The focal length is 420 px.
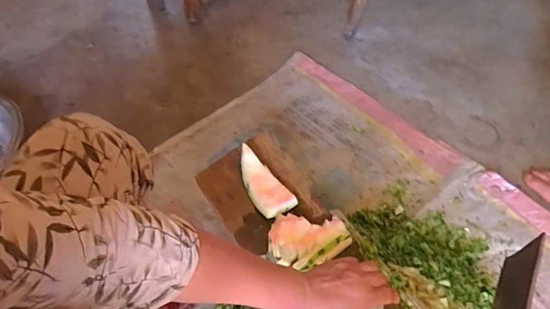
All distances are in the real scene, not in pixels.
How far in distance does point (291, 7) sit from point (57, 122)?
117.2cm

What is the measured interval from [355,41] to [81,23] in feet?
2.90

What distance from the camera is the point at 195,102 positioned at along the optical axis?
3.809 feet

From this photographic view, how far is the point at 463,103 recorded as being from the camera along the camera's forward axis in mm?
1185

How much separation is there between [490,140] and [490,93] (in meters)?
0.22

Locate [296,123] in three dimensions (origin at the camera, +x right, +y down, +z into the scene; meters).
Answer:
(0.056, -0.078, 1.095)

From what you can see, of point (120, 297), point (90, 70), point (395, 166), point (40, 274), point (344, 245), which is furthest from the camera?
point (90, 70)

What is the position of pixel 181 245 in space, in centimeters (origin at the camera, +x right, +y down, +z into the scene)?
(-8.4, 8.2, 37.0)

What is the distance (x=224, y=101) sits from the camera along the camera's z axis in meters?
1.18

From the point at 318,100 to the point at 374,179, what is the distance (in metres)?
0.32

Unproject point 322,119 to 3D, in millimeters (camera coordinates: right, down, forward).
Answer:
(127, -91, 1141)

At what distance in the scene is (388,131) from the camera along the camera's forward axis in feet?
3.56

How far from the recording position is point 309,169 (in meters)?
1.00

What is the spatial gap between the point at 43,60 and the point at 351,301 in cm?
121.3

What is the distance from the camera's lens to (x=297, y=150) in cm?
103.0

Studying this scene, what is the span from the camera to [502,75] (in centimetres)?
125.5

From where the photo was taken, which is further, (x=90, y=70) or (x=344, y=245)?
(x=90, y=70)

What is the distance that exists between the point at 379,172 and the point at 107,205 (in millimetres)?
747

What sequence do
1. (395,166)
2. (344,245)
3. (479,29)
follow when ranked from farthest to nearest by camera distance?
(479,29) > (395,166) > (344,245)

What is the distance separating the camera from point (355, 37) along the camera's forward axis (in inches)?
51.94

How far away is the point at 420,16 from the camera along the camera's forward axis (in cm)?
142.4

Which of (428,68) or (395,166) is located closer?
(395,166)

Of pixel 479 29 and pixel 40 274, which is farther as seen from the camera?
pixel 479 29
